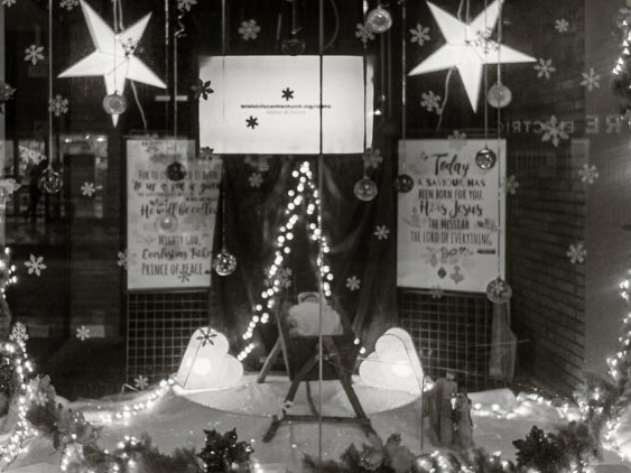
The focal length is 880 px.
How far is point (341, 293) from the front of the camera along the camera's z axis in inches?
166

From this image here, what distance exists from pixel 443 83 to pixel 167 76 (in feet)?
4.34

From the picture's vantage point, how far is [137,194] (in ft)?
14.1

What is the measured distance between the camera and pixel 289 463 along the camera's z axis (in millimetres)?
3943

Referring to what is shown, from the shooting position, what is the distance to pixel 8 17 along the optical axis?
4.31 meters

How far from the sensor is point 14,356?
3.87 metres

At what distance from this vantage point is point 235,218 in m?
4.25

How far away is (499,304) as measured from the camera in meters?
4.31

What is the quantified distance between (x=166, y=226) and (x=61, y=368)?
0.91 metres

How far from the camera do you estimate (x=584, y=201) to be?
4348 millimetres

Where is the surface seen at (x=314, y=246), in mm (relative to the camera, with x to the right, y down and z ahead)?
(-5, 46, 4219)

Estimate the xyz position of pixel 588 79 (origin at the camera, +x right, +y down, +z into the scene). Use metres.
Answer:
(1.33, -0.77, 4.28)

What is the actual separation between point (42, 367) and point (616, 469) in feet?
9.20

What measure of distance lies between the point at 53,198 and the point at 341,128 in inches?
57.9

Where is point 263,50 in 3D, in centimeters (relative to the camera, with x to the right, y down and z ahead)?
(-24, -87, 411)

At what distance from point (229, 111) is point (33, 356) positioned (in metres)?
1.56

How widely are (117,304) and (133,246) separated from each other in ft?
1.02

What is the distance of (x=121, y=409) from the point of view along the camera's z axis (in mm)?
4373
